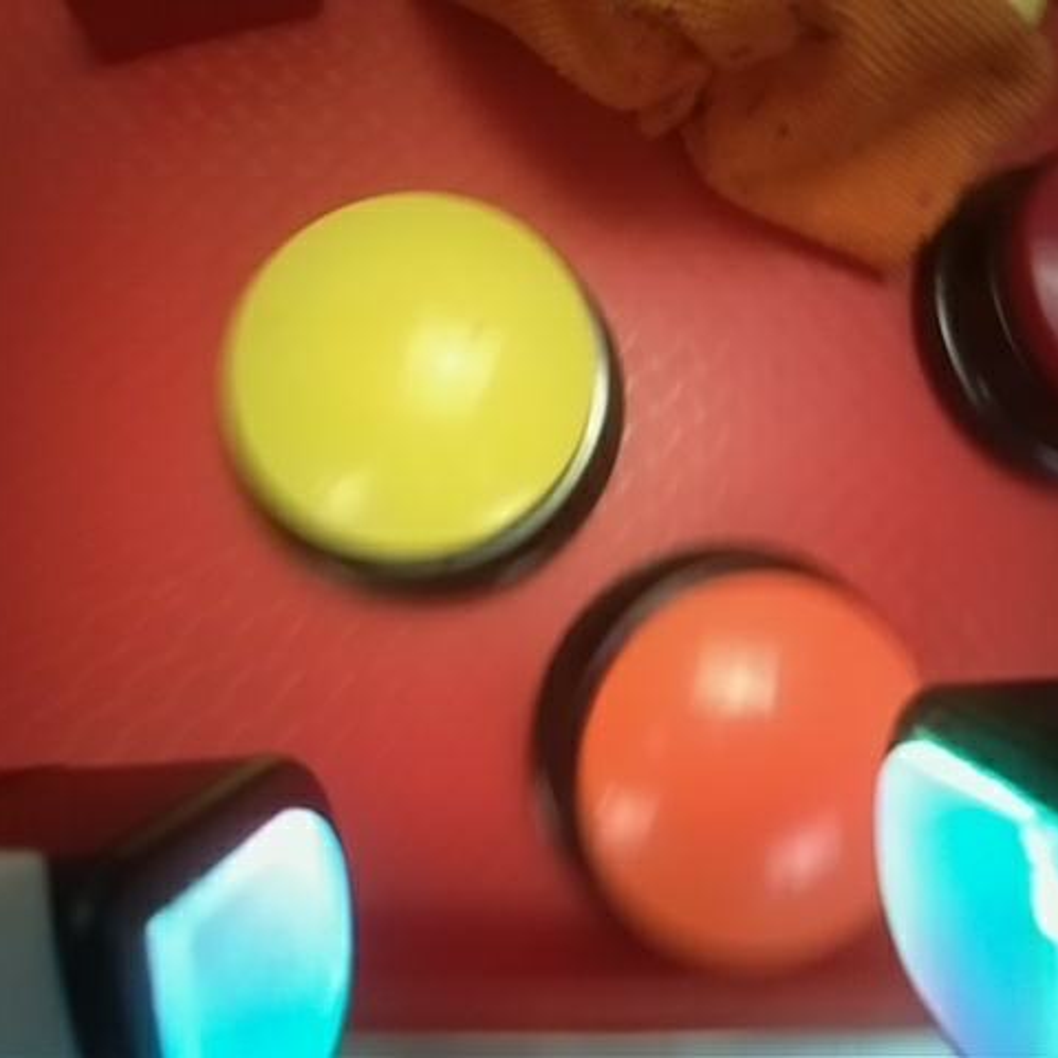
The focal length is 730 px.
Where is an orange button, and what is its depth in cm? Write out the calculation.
Pixel: (730, 772)
Edge pixels: (705, 963), (773, 572)
Apparent span = √((773 − 705)² + (963 − 572)²) = 397 px
True span ≈ 7.4 cm
Depth = focal length × true span ÷ apparent span = 730 × 7.4 ÷ 397 = 13.6 cm
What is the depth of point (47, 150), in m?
0.166
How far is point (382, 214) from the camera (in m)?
0.137
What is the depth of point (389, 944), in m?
0.152
